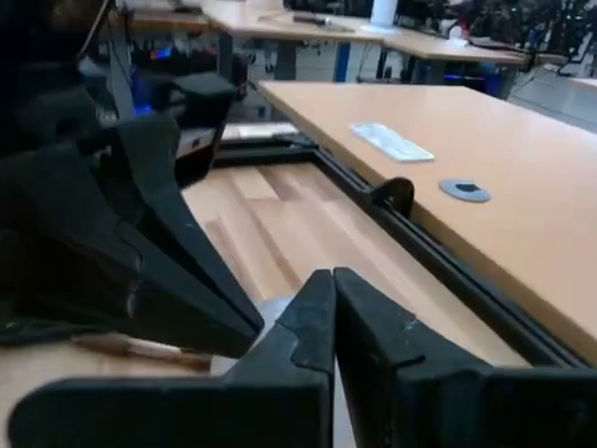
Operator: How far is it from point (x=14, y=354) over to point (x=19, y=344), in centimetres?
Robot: 0.7
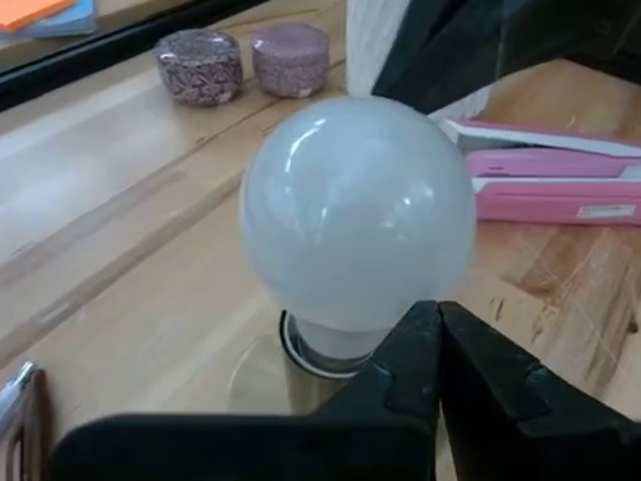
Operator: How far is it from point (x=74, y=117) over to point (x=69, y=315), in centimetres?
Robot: 18.3
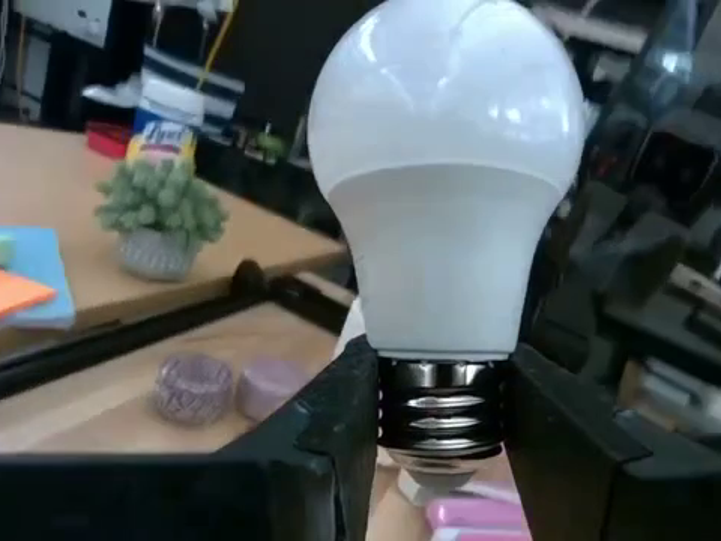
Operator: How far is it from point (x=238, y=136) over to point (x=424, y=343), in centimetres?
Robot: 239.8
